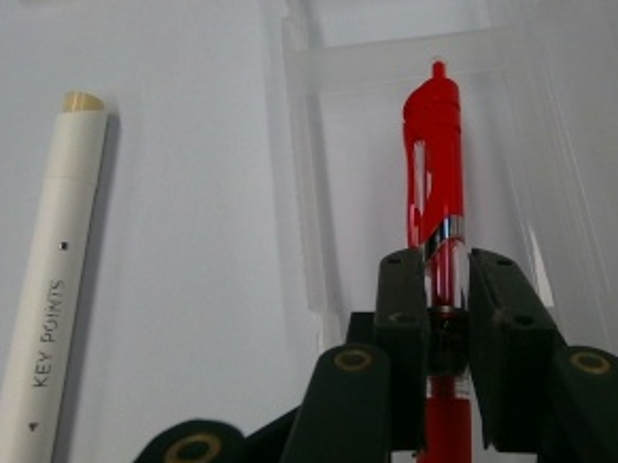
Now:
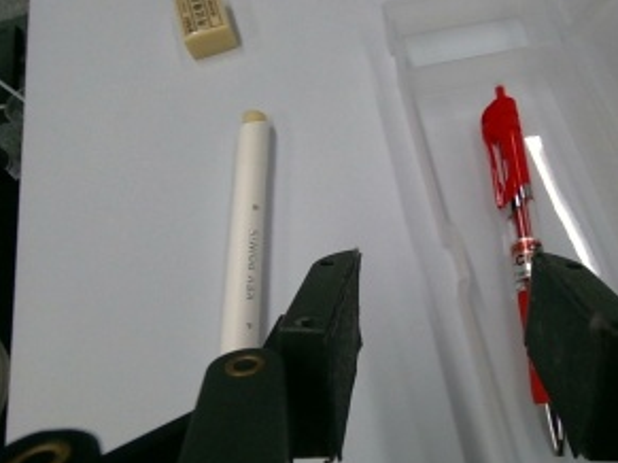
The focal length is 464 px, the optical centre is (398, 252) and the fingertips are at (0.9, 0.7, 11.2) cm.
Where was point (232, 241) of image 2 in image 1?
[24, 296]
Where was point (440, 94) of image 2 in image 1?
[354, 86]
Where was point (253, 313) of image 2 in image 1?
[44, 407]
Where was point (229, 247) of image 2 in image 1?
[19, 306]
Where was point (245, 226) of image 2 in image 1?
[45, 274]
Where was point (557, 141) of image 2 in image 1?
[499, 161]
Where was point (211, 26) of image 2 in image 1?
out of view
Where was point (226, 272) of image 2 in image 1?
[9, 345]
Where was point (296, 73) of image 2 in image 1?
[158, 33]
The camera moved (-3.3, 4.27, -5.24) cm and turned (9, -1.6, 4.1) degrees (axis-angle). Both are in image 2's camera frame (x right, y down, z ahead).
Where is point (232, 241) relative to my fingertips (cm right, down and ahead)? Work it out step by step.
Same point in image 1: (24, 296)
Lens distortion: small
Without the rotation = (24, 296) rotated by (-9, 1.6, -4.1) degrees = (40, 396)
Parallax in x = 40 - 232 = -192 px
Pixels from centre = 40 - 398 = -358 px
Depth = (focal length × move right - pixels from centre × move ahead) / parallax = (464 × (-3.3) - (-358) × (-5.24)) / (-192) = (-1531.2 - 1875.92) / (-192) = -3407.12 / (-192) = 17.7 cm
Right of the camera = (x - centre x) × depth / focal length = (232 - 398) × 17.7 / 464 = -6.3 cm
Down from the camera = (y - centre y) × depth / focal length = (241 - 252) × 17.7 / 464 = -0.4 cm
From the fingertips = (right, down, depth) - fingertips = (-6.3, -0.4, 17.7) - (0.9, 0.7, 11.2) = (-7.2, -1.1, 6.5) cm
Between the fingers? no
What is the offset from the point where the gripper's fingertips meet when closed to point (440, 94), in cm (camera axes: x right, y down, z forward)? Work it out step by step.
Same point in image 1: (354, 86)
Lens distortion: small
Without the rotation = (354, 86) rotated by (-9, 1.6, -4.1) degrees = (360, 168)
Parallax in x = 360 - 440 = -80 px
Pixels from centre = 360 - 398 = -38 px
Depth = (focal length × move right - pixels from centre × move ahead) / parallax = (464 × (-3.3) - (-38) × (-5.24)) / (-80) = (-1531.2 - 199.12) / (-80) = -1730.32 / (-80) = 21.6 cm
Right of the camera = (x - centre x) × depth / focal length = (440 - 398) × 21.6 / 464 = 2.0 cm
Down from the camera = (y - centre y) × depth / focal length = (94 - 252) × 21.6 / 464 = -7.4 cm
From the fingertips = (right, down, depth) - fingertips = (2.0, -7.4, 21.6) - (0.9, 0.7, 11.2) = (1.1, -8.1, 10.4) cm
Between the fingers? no
